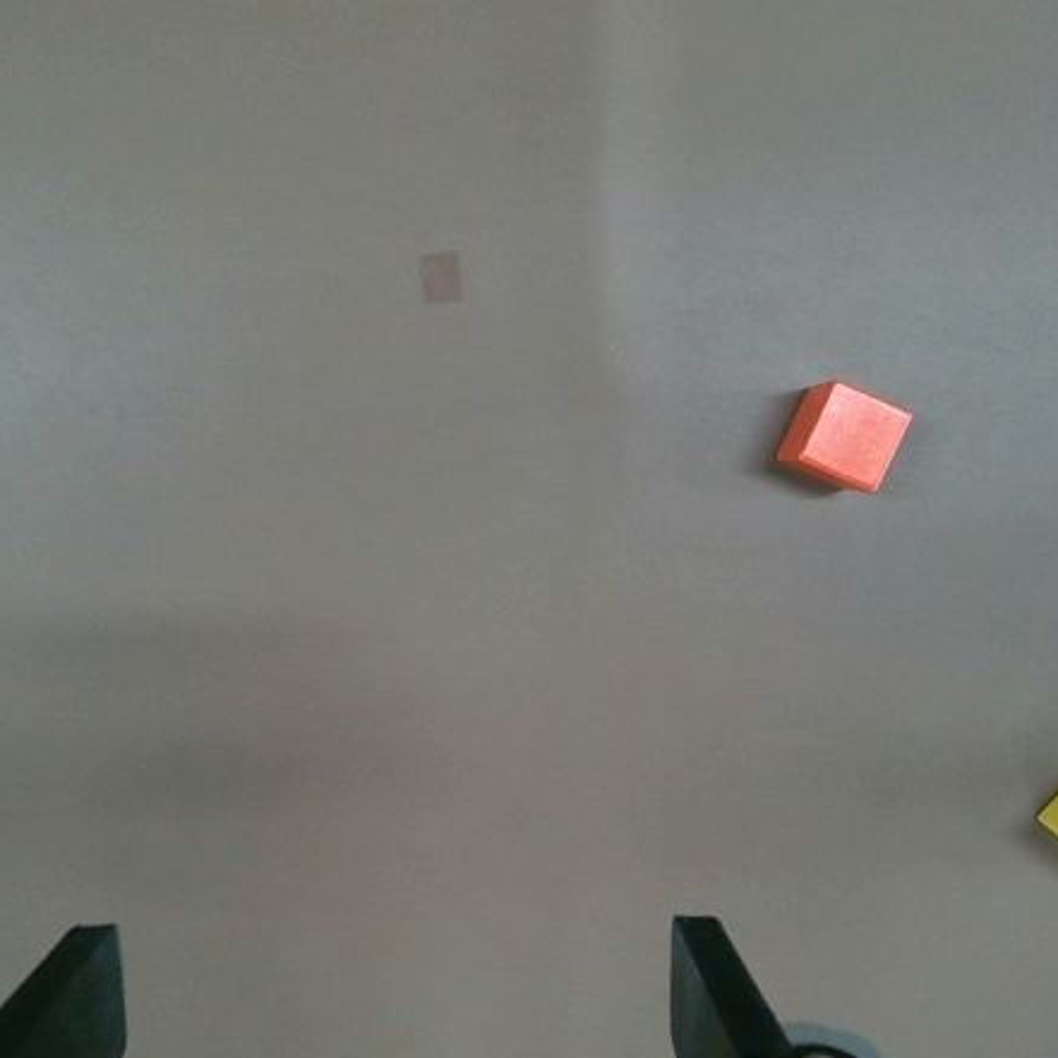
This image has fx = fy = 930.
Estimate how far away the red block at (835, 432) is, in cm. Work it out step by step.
Physical size: about 5.7 cm
Endpoints: (798, 415), (891, 458)
Size in the image = sqrt((891 - 798)^2 + (458 - 415)^2) = 102 px
Distance from the camera = focal length * physical size / size in the image = 930 * 5.7 / 102 = 52.0 cm
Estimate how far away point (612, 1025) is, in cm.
62.6
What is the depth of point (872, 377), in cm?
56.2
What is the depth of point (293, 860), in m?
0.619
